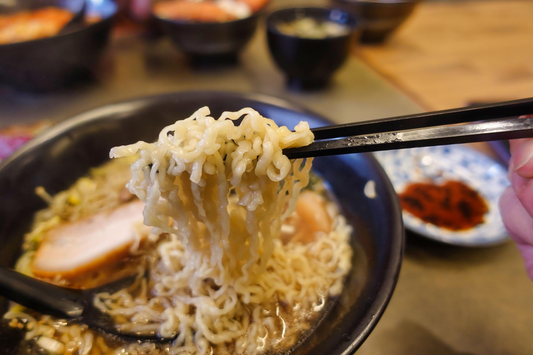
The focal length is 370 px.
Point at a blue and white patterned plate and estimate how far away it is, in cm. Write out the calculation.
Position in the image: (452, 170)
Edges: (375, 152), (507, 236)
Span in the image = sqrt((507 - 375)**2 + (236 - 152)**2) = 156 px
Real span ~ 9.6 cm
Depth = focal length * real span / span in the image = 370 * 9.6 / 156 = 22.8 cm
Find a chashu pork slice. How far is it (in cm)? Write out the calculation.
Position in the image: (89, 241)
Edges: (32, 268), (141, 218)
Span in the image = sqrt((141 - 32)**2 + (268 - 218)**2) = 120 px
Real span ~ 6.0 cm
Depth = focal length * real span / span in the image = 370 * 6.0 / 120 = 18.5 cm
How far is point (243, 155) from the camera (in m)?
0.13
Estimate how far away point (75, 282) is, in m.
0.17
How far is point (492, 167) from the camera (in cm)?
22.4
